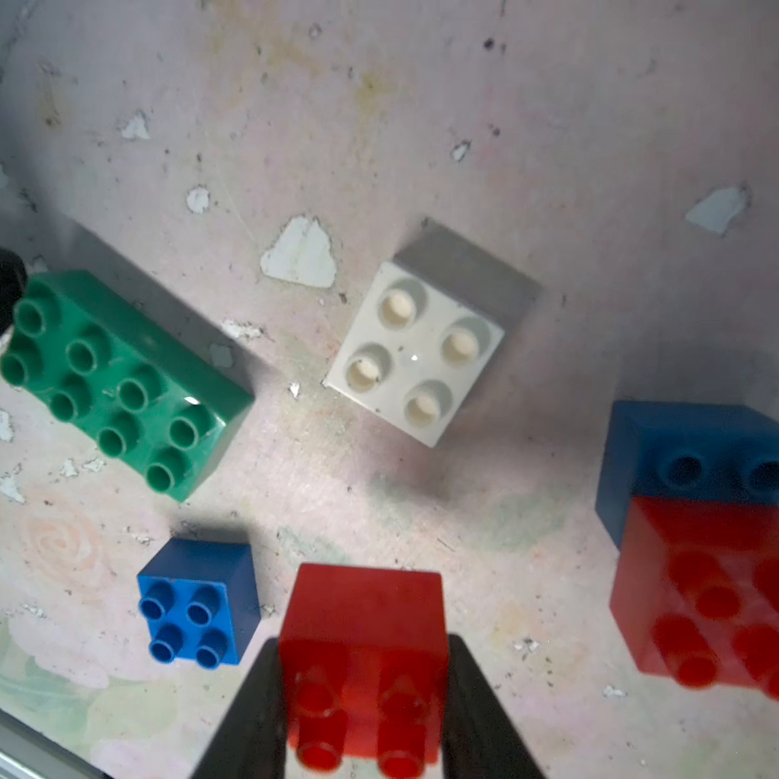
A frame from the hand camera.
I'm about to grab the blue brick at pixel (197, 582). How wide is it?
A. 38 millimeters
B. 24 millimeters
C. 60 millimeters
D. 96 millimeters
A
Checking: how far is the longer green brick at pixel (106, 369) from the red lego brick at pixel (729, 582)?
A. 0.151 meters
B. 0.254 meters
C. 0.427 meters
A
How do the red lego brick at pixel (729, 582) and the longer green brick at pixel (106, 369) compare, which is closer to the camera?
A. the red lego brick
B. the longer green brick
A
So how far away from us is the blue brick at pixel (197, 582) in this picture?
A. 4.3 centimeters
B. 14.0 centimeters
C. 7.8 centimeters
B
